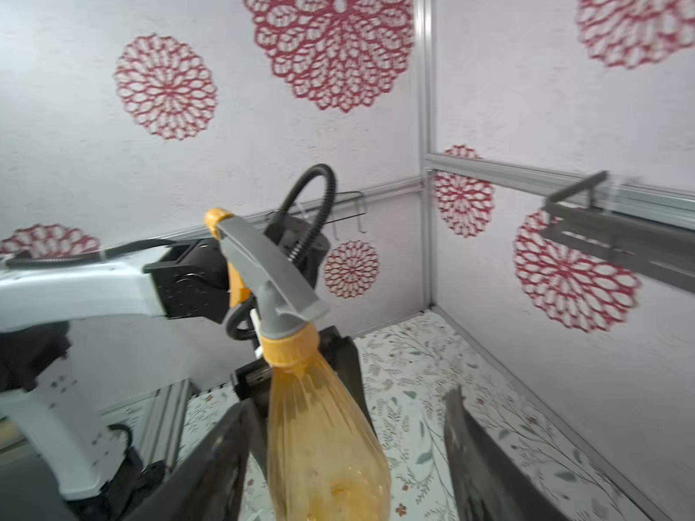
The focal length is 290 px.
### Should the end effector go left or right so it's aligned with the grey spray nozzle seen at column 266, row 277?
Left.

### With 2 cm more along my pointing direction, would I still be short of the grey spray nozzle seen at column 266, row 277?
Yep.

